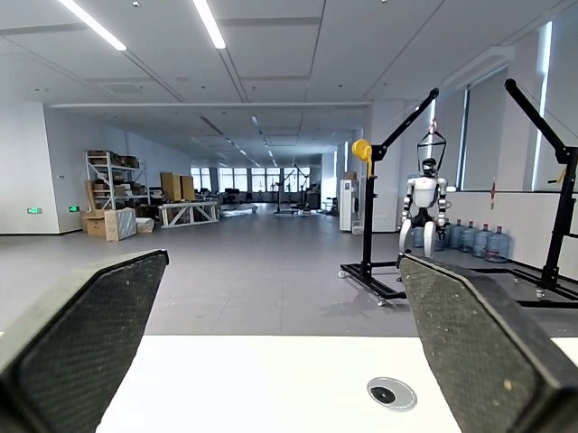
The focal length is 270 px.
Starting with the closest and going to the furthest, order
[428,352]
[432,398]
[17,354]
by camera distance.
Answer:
1. [17,354]
2. [428,352]
3. [432,398]

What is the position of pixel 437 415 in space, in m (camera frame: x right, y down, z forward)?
(0.167, 0.202, 0.309)

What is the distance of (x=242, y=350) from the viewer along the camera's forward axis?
436mm

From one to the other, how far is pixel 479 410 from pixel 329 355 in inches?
15.48

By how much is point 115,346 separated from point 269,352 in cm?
39.7

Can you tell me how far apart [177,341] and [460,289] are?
1.610 ft

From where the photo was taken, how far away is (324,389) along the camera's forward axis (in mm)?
352

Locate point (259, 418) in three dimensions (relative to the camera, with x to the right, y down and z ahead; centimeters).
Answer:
(-3.3, 20.4, 30.9)

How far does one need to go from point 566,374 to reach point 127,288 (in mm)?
92

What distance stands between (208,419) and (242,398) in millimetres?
46

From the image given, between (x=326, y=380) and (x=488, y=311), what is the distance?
358 mm

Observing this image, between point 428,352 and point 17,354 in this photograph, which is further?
point 428,352

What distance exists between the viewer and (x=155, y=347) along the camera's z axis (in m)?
0.447

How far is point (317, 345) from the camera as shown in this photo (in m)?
0.447

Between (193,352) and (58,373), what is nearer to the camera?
(58,373)

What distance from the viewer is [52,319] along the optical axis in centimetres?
5.1

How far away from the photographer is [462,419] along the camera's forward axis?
0.062 m

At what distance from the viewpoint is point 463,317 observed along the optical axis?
2.48 inches

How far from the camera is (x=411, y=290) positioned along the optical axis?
87 millimetres

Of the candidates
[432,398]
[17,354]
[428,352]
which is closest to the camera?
[17,354]

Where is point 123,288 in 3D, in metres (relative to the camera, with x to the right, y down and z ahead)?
(-0.043, 0.014, 0.072)

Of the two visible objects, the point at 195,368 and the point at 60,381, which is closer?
the point at 60,381

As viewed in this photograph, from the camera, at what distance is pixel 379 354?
0.421 m
